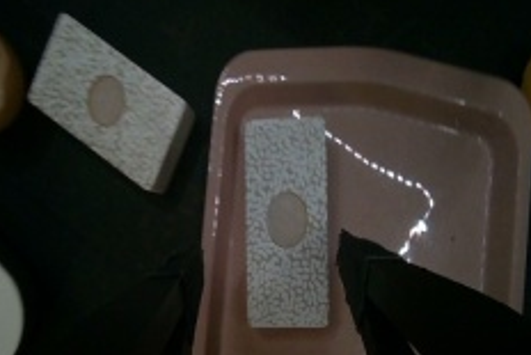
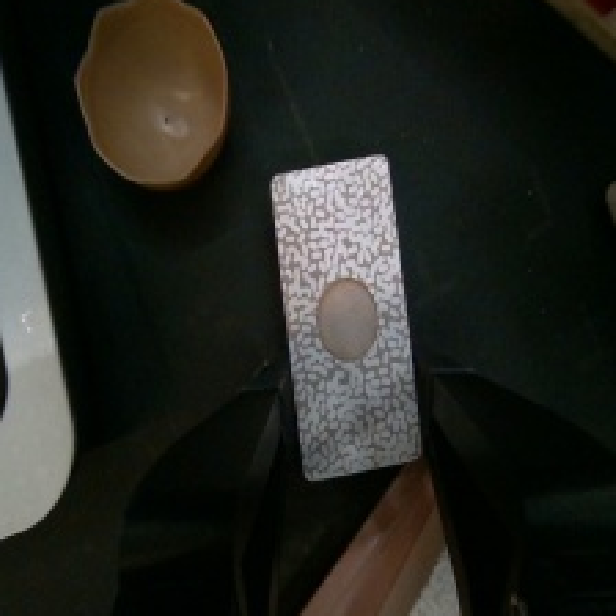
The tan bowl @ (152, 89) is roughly four centimetres across.
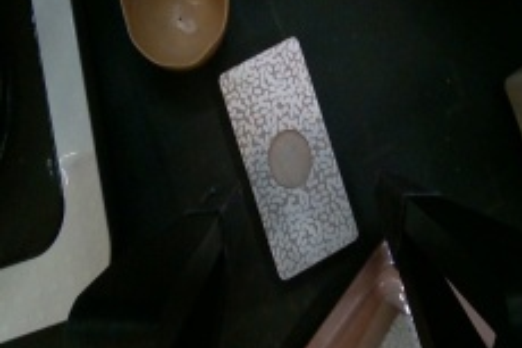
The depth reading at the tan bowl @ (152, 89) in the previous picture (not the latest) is fourteen centimetres.
